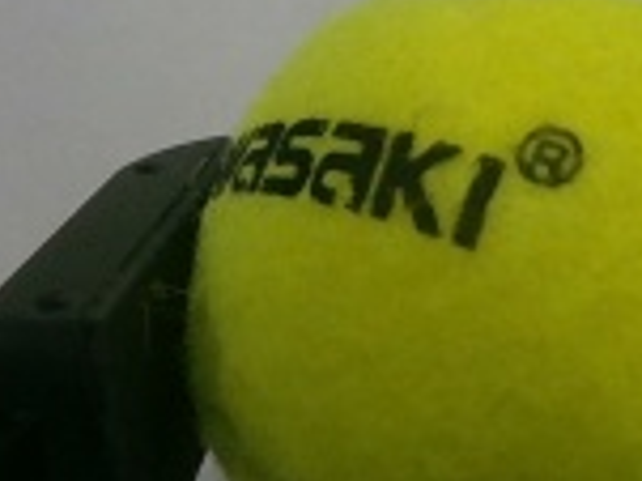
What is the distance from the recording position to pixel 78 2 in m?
0.164

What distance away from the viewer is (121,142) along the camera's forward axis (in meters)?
0.153

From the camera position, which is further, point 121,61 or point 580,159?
point 121,61

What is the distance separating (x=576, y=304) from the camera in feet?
0.210

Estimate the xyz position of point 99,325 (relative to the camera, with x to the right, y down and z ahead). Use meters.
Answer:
(-0.016, 0.006, 0.074)

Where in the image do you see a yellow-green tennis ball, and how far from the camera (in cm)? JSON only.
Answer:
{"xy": [588, 325], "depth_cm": 6.4}

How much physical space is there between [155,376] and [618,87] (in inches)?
1.83

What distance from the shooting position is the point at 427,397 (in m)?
0.068

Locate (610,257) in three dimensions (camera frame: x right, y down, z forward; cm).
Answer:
(2.1, 0.1, 6.4)

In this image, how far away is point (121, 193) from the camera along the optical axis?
0.313 ft

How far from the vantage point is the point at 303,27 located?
15.2cm

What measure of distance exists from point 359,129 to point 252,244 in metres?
0.013

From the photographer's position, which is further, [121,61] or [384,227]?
[121,61]

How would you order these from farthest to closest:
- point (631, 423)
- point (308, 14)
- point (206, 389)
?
point (308, 14), point (206, 389), point (631, 423)

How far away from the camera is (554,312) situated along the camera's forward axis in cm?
6.4

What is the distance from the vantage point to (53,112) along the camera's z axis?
0.519 ft

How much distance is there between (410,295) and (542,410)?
0.013 m

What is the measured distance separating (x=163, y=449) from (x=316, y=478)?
0.71 inches
